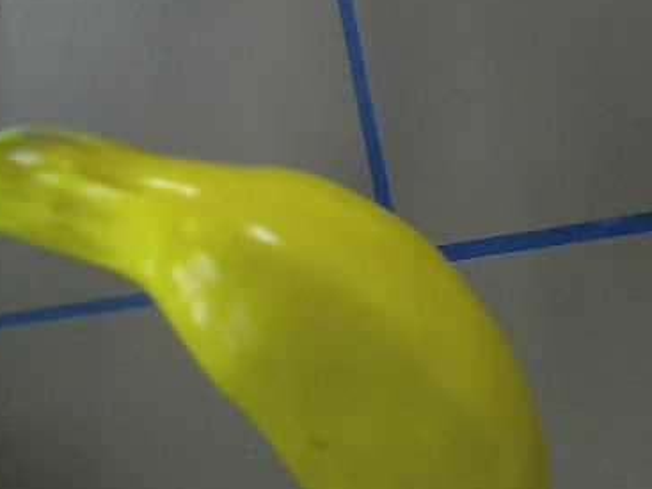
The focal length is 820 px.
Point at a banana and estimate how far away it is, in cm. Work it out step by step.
Pixel: (322, 313)
Edges: (222, 391), (383, 211)
Size in pixels = sqrt((383 - 222)^2 + (391 - 211)^2) = 241 px
Real size ≈ 3.6 cm
Distance = focal length * real size / size in pixels = 820 * 3.6 / 241 = 12.2 cm
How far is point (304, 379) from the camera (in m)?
0.12
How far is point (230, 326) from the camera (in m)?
0.12
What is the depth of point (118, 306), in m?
0.57
